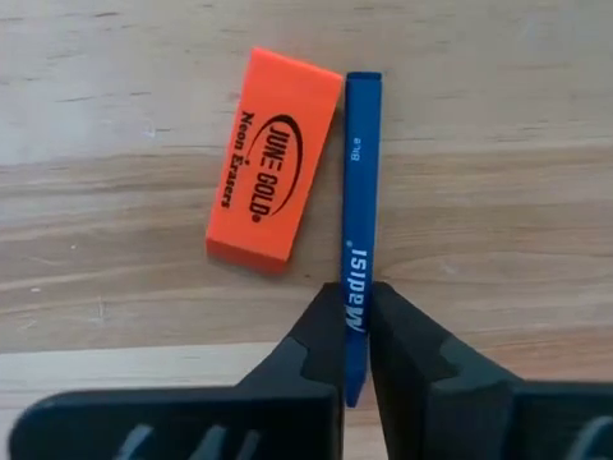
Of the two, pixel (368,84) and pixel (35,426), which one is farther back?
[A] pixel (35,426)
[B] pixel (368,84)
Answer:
[B] pixel (368,84)
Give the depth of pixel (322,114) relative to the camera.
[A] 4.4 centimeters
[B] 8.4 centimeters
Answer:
[B] 8.4 centimeters
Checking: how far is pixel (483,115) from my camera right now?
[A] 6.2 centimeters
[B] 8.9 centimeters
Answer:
[B] 8.9 centimeters
